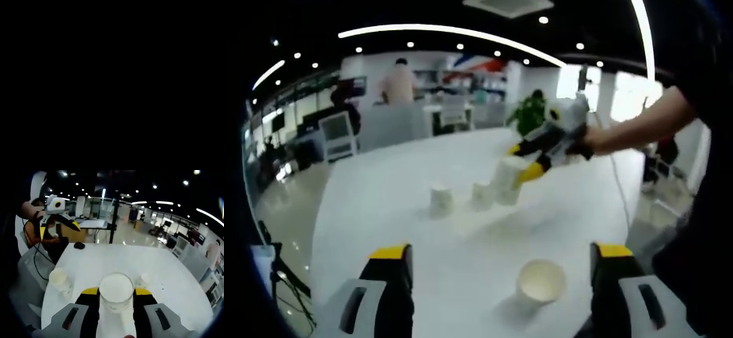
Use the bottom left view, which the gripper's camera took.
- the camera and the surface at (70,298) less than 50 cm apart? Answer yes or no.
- yes
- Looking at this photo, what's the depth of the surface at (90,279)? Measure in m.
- 0.323 m or so.
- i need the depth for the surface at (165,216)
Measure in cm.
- I'd estimate 389.5 cm.
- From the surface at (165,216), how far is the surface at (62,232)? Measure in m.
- Roughly 5.950 m in a straight line.
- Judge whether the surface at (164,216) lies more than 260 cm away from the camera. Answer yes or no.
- yes
